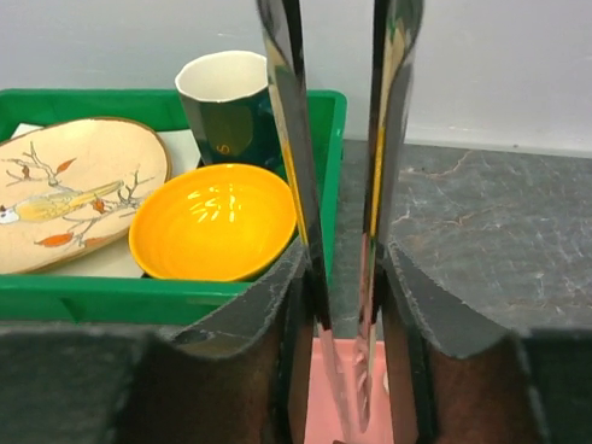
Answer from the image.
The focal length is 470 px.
Query: The dark cup and the pink tray at x=323, y=427: which one is farther from the gripper's fingertips?
Result: dark cup
Query: Is moving left what the painted plate at x=60, y=191 must do to come in line with the stationary gripper?
Result: nope
Query: Would getting the pink tray at x=323, y=427 to the painted plate at x=60, y=191 involve moving it closer to the camera or farther from the camera?
Result: farther
